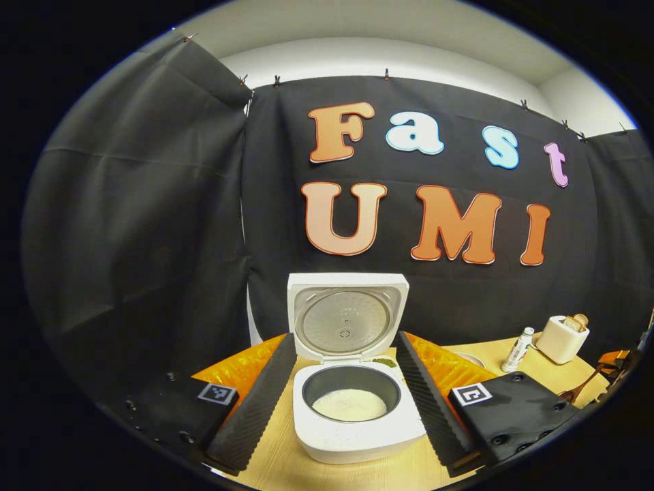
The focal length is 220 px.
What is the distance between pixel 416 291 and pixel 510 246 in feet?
1.54

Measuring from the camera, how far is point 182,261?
58.9cm

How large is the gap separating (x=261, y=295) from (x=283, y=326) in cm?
21.0

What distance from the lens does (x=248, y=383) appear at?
8.4 centimetres

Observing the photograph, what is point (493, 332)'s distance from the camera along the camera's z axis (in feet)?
2.34

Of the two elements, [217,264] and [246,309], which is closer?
[217,264]

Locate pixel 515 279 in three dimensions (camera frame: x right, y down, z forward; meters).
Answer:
(0.813, 0.172, 0.673)

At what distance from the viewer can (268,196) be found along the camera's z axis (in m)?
0.90

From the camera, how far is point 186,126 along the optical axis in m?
0.51

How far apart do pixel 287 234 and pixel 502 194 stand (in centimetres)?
93.7

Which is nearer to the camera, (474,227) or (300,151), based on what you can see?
(474,227)

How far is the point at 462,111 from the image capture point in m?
0.64

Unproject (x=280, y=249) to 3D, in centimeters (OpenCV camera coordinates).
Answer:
(-20.3, 2.2, 93.0)

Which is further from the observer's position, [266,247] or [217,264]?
[266,247]

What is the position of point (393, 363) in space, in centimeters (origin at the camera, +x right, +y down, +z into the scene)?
(21.6, 45.8, 61.4)

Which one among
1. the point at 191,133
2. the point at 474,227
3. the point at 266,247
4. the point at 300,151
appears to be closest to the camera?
the point at 191,133

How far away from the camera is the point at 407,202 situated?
2.474 feet

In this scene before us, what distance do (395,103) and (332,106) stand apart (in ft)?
0.90

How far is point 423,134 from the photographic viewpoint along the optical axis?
2.314 ft

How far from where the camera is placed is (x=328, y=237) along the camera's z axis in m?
0.85

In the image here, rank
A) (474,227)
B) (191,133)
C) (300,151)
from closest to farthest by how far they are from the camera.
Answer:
(191,133) → (474,227) → (300,151)

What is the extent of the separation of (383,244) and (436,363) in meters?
0.73

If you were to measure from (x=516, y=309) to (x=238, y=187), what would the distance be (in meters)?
1.42
